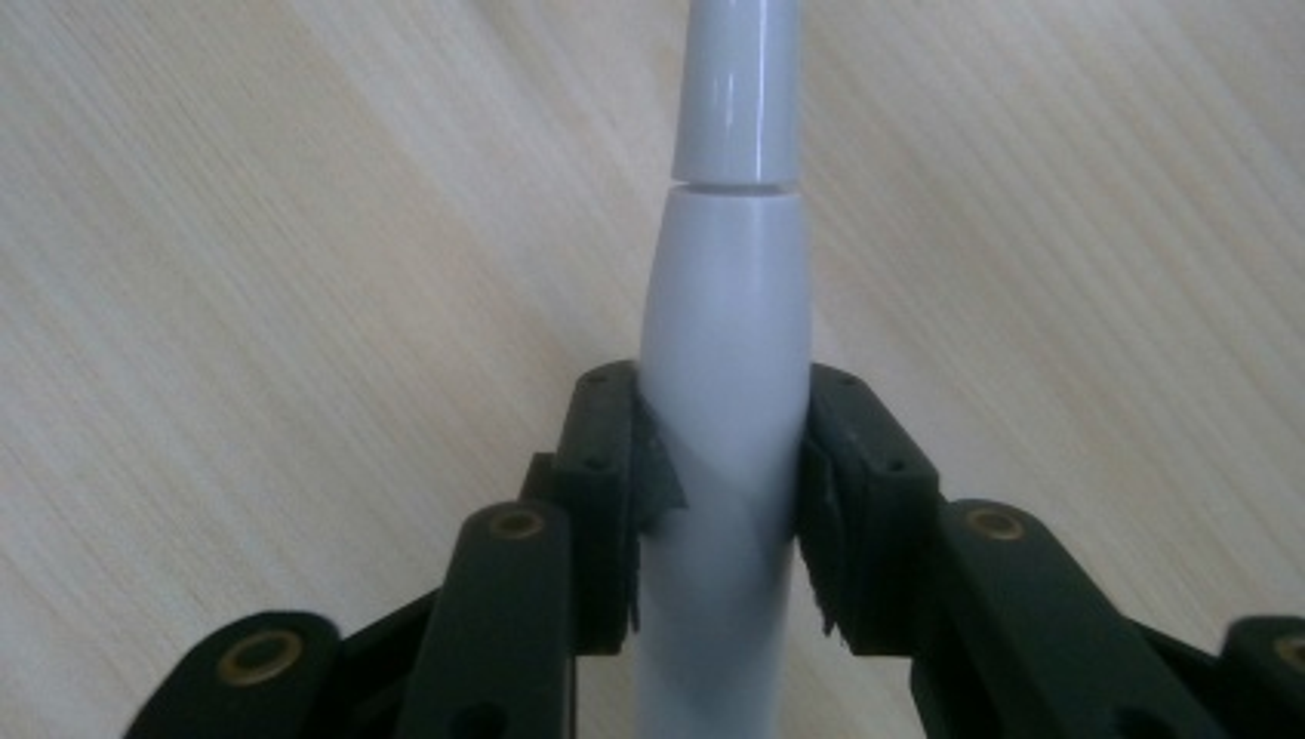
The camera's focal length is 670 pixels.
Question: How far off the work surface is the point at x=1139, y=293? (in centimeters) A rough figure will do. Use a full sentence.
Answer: The point at x=1139, y=293 is 0 cm above the work surface.

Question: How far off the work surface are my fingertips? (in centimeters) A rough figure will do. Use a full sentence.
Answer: The fingertips are 5 cm off the work surface.

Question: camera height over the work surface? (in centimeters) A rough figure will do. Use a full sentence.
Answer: The lens's height over the work surface is 16 cm.

